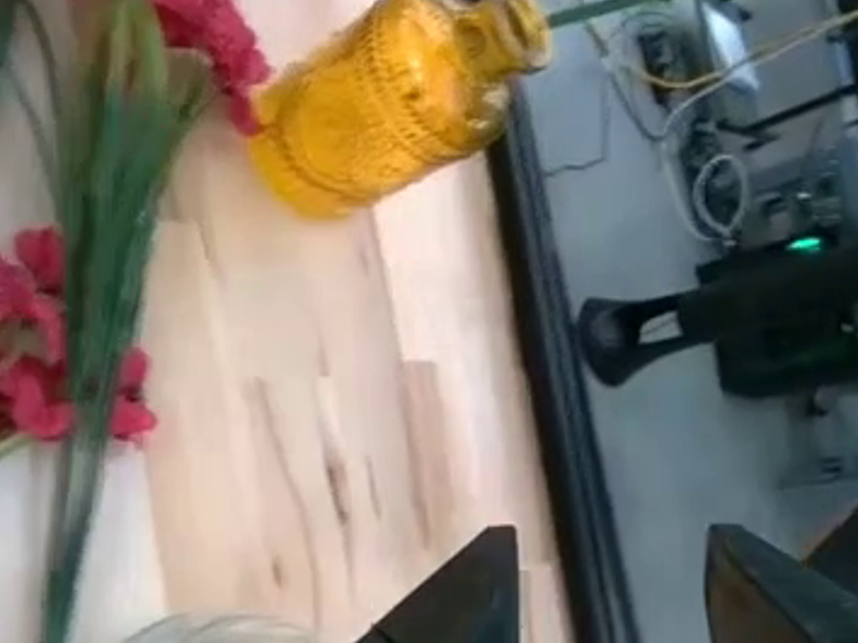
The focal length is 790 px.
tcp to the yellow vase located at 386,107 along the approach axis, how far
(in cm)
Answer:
Close to 21.8 centimeters.
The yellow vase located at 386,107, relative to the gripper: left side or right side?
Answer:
Confirmed: left.
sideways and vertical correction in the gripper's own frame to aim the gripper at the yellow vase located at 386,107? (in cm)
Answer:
Go 6.9 centimeters left and 6.6 centimeters up.
